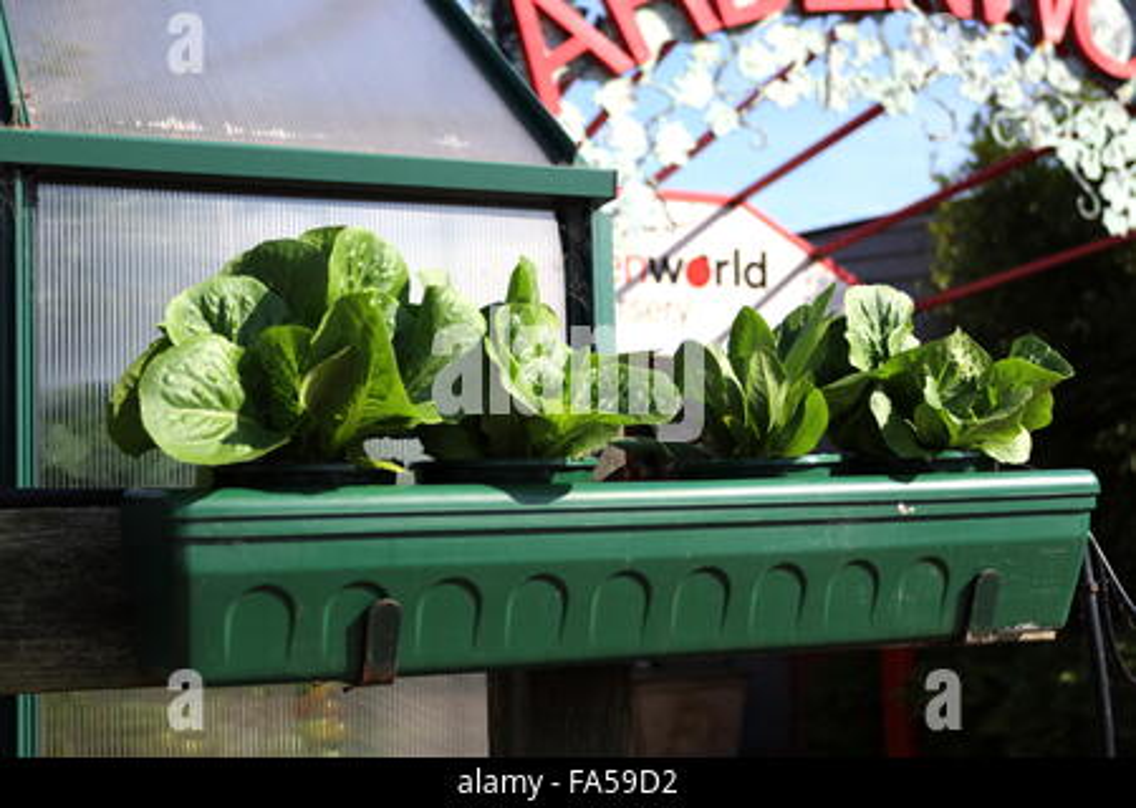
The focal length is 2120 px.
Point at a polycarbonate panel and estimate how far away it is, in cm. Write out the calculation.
Position in the image: (183, 251)
Opposite edges: (36, 337), (551, 215)
Span in pixels = √((551 - 36)² + (337 - 215)²) = 529 px
Physical span ≈ 57.4 cm
Depth = focal length · physical span / span in pixels = 2120 · 57.4 / 529 = 230.0 cm
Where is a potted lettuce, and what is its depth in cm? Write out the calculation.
Position in the image: (294, 359)
Opposite edges: (109, 422), (468, 301)
Span in pixels = √((468 - 109)² + (422 - 301)²) = 379 px
Physical span ≈ 30.9 cm
Depth = focal length · physical span / span in pixels = 2120 · 30.9 / 379 = 172.8 cm
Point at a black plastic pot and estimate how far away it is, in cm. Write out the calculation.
Position in the image: (291, 475)
Opposite edges: (198, 478), (397, 475)
Span in pixels = √((397 - 198)² + (478 - 475)²) = 199 px
Physical span ≈ 15.9 cm
Depth = focal length · physical span / span in pixels = 2120 · 15.9 / 199 = 169.4 cm
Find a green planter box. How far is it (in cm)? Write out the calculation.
Position in the image: (594, 571)
Opposite edges: (140, 587), (1079, 549)
Span in pixels = √((1079 - 140)² + (587 - 549)²) = 940 px
Physical span ≈ 76.9 cm
Depth = focal length · physical span / span in pixels = 2120 · 76.9 / 940 = 173.4 cm
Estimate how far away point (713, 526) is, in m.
1.777
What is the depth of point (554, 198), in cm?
248.1
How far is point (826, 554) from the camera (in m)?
1.819
